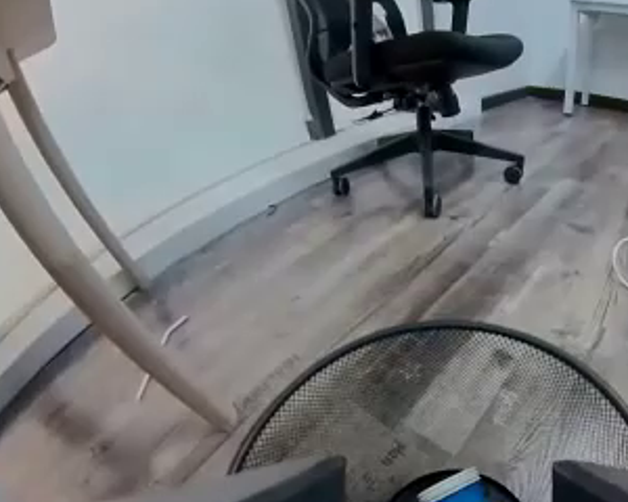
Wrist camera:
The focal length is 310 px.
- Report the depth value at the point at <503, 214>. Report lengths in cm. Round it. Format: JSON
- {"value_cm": 77}
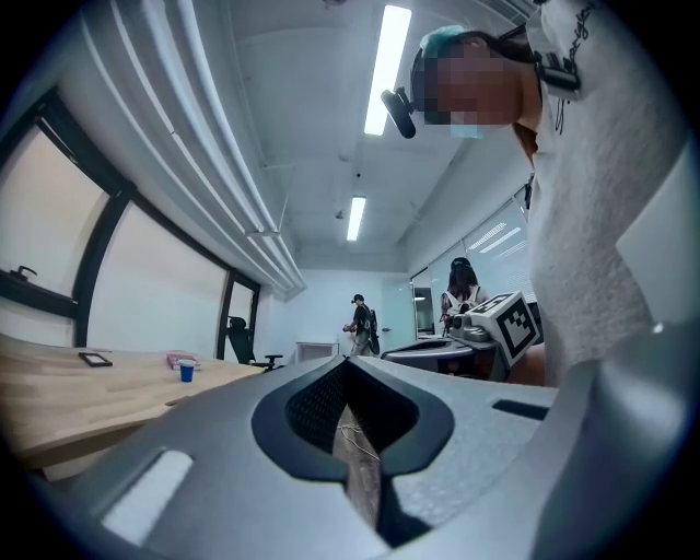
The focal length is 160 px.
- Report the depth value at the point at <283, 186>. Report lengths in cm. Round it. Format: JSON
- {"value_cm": 251}
